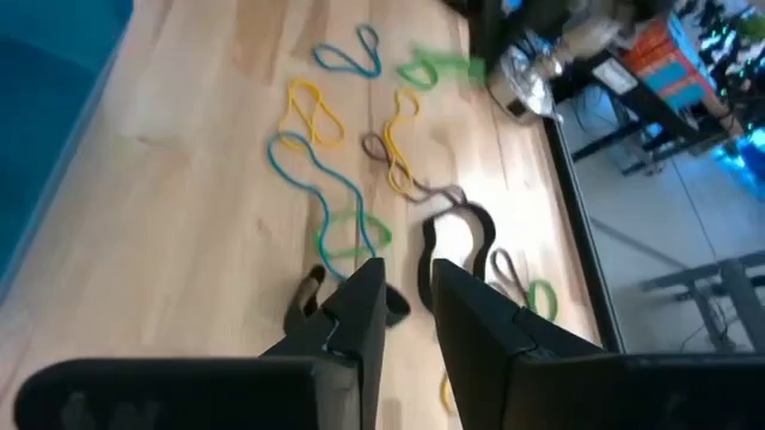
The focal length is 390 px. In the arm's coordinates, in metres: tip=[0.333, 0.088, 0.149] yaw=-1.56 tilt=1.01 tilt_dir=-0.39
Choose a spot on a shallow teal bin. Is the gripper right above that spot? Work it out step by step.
Shallow teal bin: at (60, 34)
Spot straight below the gripper: (248, 364)
Offset right in the picture ~ -0.148 m
Offset up in the picture ~ 0.163 m
Picture right, in the arm's axes = (cos(yaw), sin(yaw)) = (cos(-1.56), sin(-1.56)) = (0.011, -1.000)
Picture up, in the arm's axes = (-sin(yaw), cos(yaw)) = (1.000, 0.011)
Move = offset right * picture right + offset up * picture up = -0.148 * (0.011, -1.000) + 0.163 * (1.000, 0.011) = (0.161, 0.150) m
New position = tip + move = (0.333, 0.088) + (0.161, 0.150) = (0.494, 0.238) m
Distance to move = sqrt(0.161**2 + 0.150**2) = 0.220 m
Lined up (within 0.02 m)? 0.220 >= 0.02, so no
